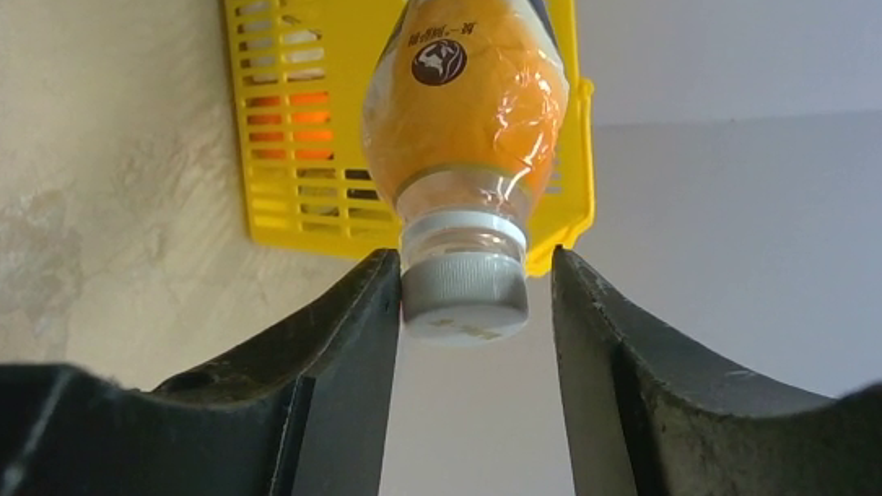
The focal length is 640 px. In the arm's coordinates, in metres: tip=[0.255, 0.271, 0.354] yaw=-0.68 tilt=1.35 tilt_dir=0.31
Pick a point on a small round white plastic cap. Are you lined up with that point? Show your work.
Small round white plastic cap: pixel (464, 300)
Where the gripper would land if lowered straight down: (474, 264)
Gap right in the picture ~ -0.011 m
Gap up in the picture ~ -0.007 m
Picture right, in the arm's axes = (cos(yaw), sin(yaw)) = (cos(-0.68), sin(-0.68)) = (0.778, -0.629)
Picture up, in the arm's axes = (-sin(yaw), cos(yaw)) = (0.629, 0.778)
Move = gap right * picture right + gap up * picture up = -0.011 * (0.778, -0.629) + (-0.007) * (0.629, 0.778) = (-0.013, 0.001) m
Goal = tip + move = (0.255, 0.271) + (-0.013, 0.001) = (0.242, 0.272) m
Length of the move = sqrt((-0.013)**2 + 0.001**2) = 0.013 m
Lined up (within 0.02 m)? 0.013 < 0.02, so yes
